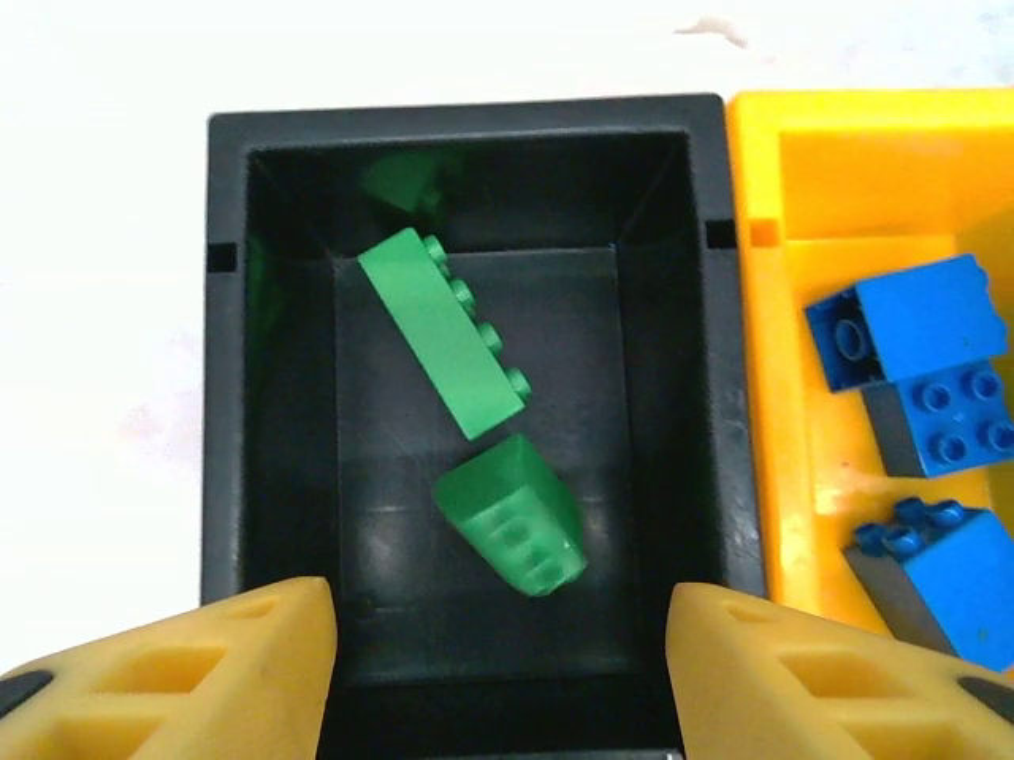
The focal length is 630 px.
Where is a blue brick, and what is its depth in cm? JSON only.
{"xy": [921, 320], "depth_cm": 18.2}
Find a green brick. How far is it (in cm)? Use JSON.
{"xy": [431, 304], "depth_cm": 18.0}
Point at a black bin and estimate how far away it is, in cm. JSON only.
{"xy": [579, 214], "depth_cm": 18.6}
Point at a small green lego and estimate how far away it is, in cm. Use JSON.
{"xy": [504, 499], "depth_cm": 16.3}
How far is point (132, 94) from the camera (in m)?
0.23
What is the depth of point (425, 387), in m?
0.21
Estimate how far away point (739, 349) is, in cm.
13.6
